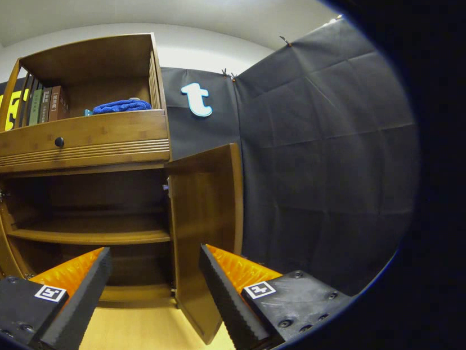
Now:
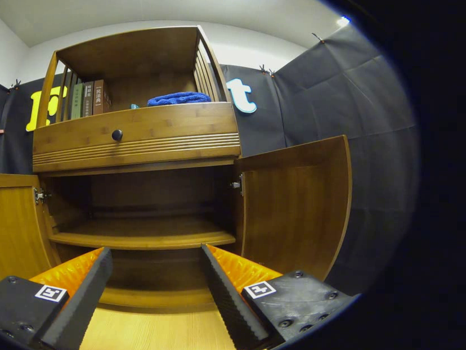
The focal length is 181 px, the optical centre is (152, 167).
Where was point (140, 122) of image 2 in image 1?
[80, 130]
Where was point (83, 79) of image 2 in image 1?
[43, 84]
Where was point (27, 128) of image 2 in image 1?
out of view
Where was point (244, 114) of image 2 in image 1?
[198, 117]
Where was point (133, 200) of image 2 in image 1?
[86, 200]
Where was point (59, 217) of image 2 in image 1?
[17, 215]
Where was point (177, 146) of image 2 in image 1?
[111, 152]
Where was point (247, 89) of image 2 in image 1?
[205, 93]
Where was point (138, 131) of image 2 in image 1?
[77, 137]
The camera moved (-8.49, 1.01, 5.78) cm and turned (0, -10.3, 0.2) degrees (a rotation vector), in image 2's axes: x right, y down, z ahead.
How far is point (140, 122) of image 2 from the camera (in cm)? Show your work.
In image 1: (80, 130)
Lens distortion: too large to triangulate
Estimated depth ≈ 43.7 cm
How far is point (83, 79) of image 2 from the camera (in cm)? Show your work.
In image 1: (43, 84)
Lens distortion: too large to triangulate
Estimated depth ≈ 80.8 cm
